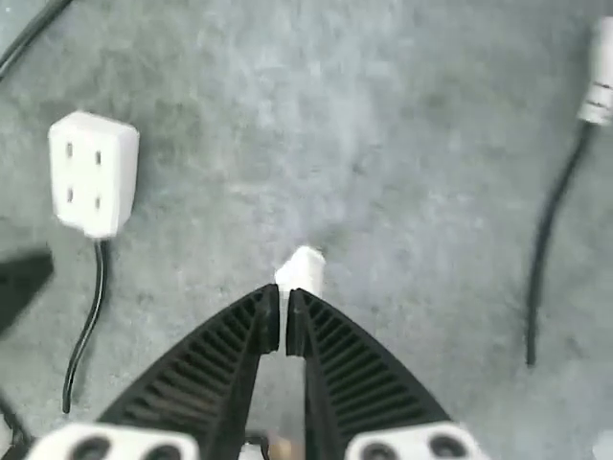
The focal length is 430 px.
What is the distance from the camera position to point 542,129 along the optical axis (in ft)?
0.64

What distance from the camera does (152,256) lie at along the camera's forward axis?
0.733 ft

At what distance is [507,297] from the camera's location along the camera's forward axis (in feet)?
0.75

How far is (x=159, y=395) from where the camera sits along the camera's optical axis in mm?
85

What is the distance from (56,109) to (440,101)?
0.17 meters

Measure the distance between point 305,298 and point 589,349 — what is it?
200 millimetres

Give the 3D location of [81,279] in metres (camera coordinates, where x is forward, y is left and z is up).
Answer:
(0.230, 0.124, -0.026)

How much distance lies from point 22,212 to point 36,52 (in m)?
0.08

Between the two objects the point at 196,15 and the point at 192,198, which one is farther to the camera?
the point at 192,198

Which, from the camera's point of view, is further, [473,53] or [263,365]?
[263,365]

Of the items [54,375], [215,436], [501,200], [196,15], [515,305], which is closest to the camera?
[215,436]

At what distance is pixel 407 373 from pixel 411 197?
12.7 centimetres

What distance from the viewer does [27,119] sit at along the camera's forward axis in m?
0.20

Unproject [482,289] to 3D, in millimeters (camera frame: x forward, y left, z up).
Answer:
(228, -87, -31)

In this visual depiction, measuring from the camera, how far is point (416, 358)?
24.6 centimetres

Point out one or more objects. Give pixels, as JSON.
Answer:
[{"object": "small white two-prong plug", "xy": [302, 265]}]

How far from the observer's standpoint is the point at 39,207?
8.42 inches

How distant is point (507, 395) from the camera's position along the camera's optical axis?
255 millimetres
